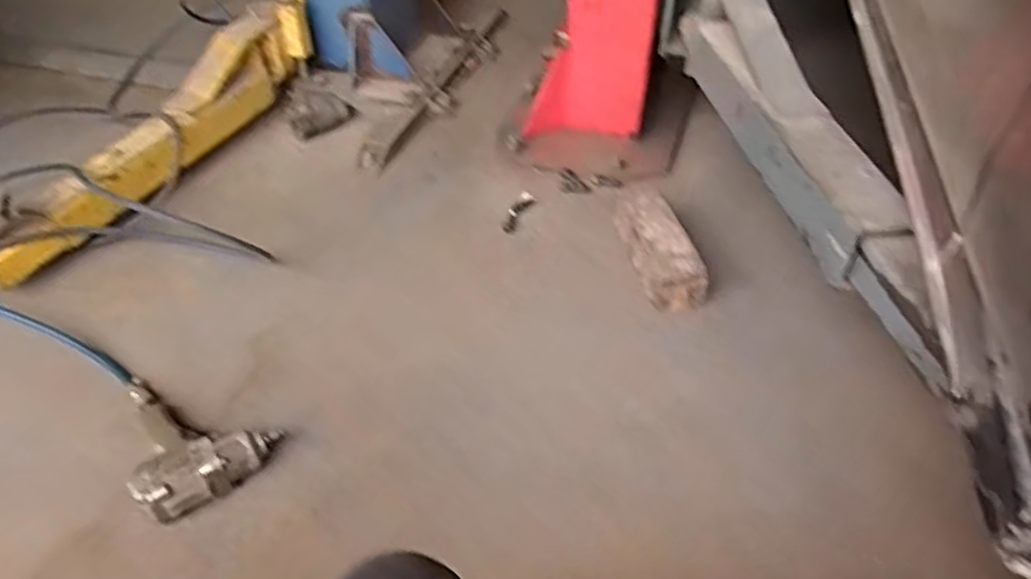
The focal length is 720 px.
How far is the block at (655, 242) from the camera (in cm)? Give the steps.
Edges: (634, 189), (688, 309)
Physical size ≈ 23.4 cm
Size in pixels = √((688 - 634)² + (309 - 189)²) = 132 px
Depth = focal length × physical size / size in pixels = 720 × 23.4 / 132 = 127.6 cm
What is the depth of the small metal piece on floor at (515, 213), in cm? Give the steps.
Edges: (531, 193), (502, 230)
Physical size ≈ 9.3 cm
Size in pixels = √((531 - 502)² + (230 - 193)²) = 47 px
Depth = focal length × physical size / size in pixels = 720 × 9.3 / 47 = 142.5 cm
